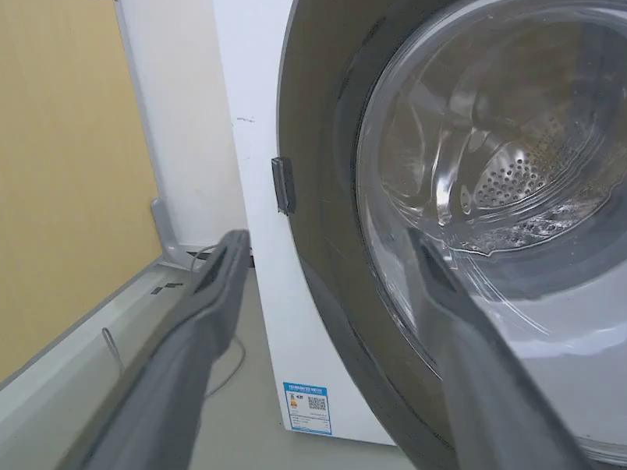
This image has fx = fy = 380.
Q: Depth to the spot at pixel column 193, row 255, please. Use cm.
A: 121.5 centimetres
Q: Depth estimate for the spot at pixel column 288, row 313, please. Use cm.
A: 51.9 centimetres
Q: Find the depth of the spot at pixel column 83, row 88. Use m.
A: 0.856 metres
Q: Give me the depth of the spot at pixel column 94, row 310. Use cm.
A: 95.3 centimetres
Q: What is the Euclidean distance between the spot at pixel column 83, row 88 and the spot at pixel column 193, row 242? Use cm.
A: 51.9 centimetres
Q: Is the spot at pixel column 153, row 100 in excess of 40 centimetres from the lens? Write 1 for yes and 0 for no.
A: 1
